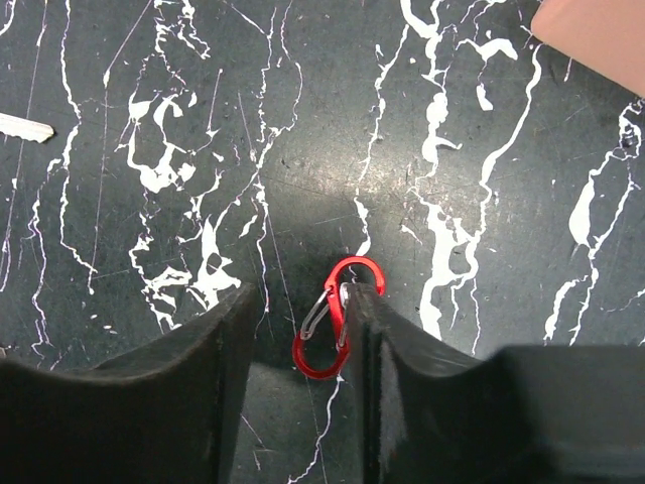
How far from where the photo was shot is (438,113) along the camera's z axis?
0.165m

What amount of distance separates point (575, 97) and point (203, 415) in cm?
18.0

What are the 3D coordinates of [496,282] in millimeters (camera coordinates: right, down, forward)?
(74, 16, 169)

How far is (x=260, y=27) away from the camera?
166mm

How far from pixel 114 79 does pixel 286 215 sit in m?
0.095

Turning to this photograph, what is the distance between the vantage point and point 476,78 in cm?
16.3

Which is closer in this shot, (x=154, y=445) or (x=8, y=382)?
(x=8, y=382)

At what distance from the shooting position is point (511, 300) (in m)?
0.169

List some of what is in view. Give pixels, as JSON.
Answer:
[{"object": "keyring", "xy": [335, 321]}]

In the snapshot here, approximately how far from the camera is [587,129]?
0.162 m

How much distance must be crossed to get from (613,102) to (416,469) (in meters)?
0.171

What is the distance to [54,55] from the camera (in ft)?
0.560

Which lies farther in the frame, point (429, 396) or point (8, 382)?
point (429, 396)

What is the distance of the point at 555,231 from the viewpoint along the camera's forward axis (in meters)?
0.166

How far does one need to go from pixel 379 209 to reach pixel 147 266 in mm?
105

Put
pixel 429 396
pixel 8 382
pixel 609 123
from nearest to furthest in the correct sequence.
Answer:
pixel 8 382, pixel 429 396, pixel 609 123

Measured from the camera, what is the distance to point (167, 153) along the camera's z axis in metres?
0.171

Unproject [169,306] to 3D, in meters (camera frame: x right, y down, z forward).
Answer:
(-0.068, 0.027, 0.176)
